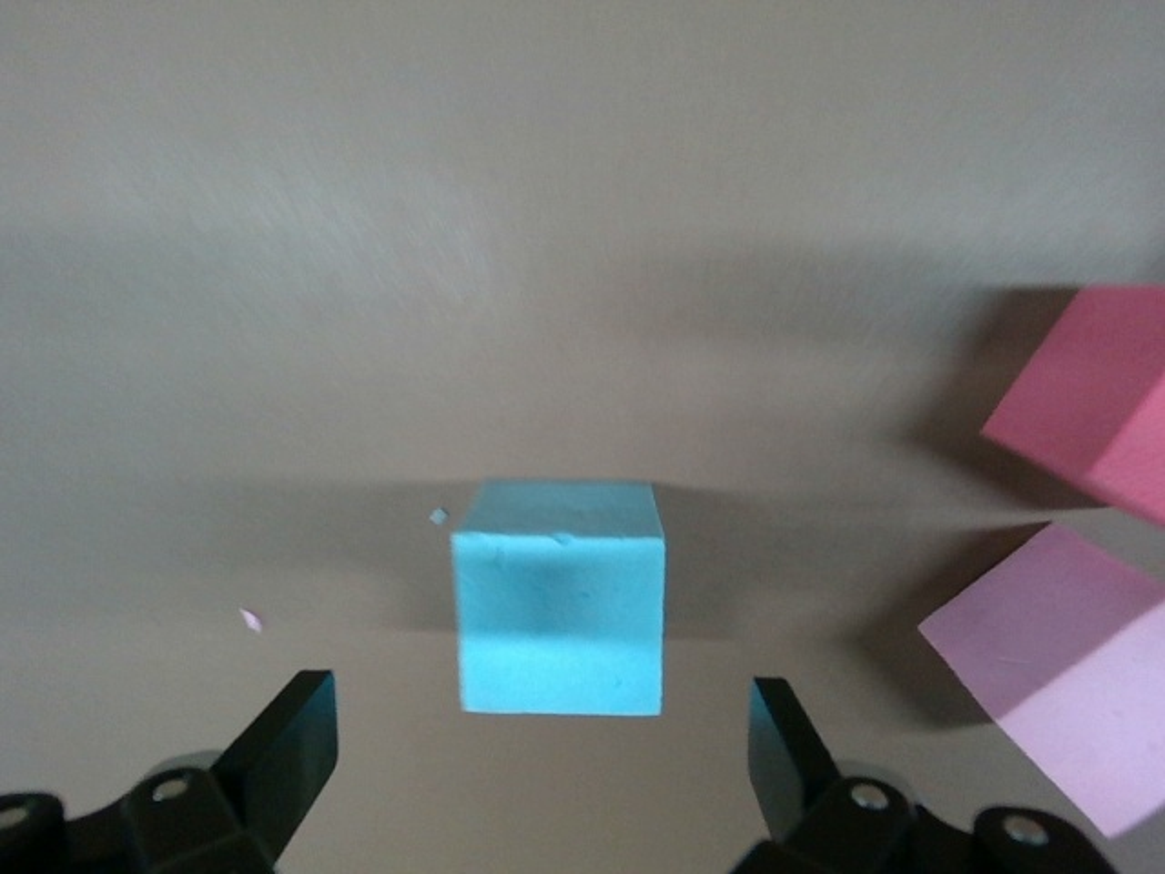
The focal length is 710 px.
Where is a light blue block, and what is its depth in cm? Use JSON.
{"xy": [556, 559], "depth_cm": 20.7}
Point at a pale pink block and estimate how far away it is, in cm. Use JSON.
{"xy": [1053, 641], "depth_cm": 22.3}
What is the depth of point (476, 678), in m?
0.216
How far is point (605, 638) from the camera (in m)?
0.212
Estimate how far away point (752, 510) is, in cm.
26.3
